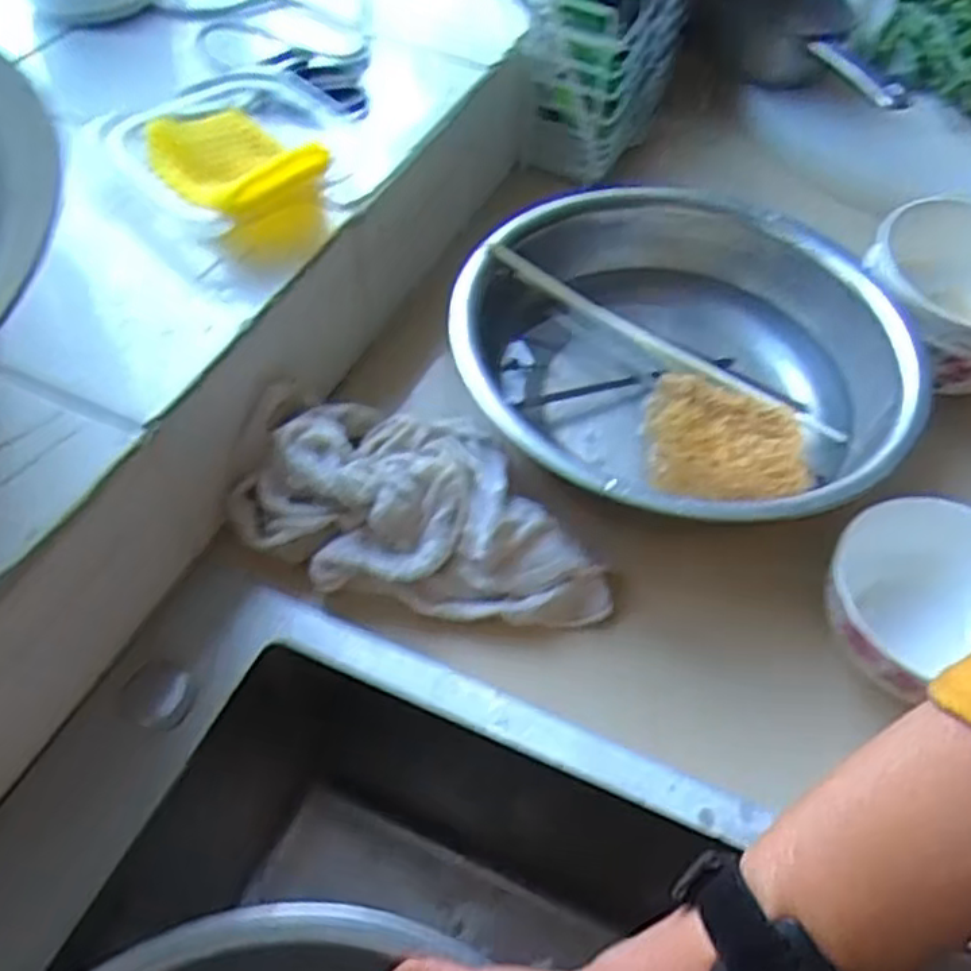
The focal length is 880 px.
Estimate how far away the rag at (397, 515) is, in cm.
50.8
